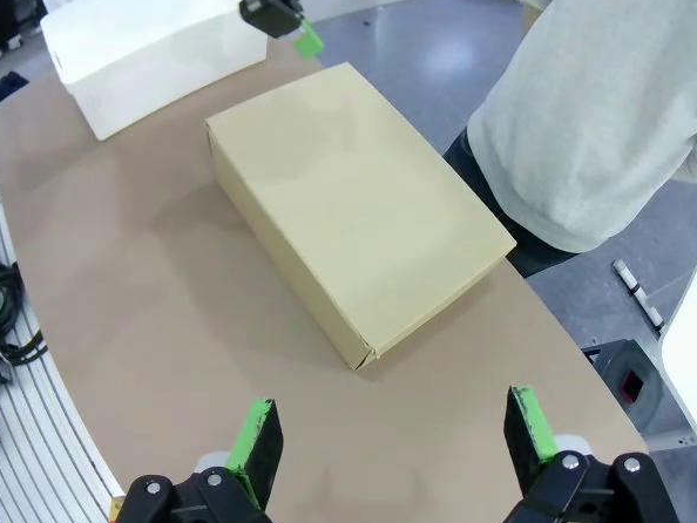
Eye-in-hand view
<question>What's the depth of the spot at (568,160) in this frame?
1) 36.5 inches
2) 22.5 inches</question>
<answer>2)</answer>
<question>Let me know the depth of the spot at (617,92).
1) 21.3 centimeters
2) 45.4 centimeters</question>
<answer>2)</answer>
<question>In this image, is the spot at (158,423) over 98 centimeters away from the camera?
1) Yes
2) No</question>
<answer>2)</answer>
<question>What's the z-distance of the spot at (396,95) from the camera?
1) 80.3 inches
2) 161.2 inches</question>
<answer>1)</answer>
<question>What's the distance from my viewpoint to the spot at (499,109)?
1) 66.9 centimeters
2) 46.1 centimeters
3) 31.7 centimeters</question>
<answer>1)</answer>
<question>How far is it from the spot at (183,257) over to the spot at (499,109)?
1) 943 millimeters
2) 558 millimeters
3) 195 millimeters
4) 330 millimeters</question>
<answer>2)</answer>
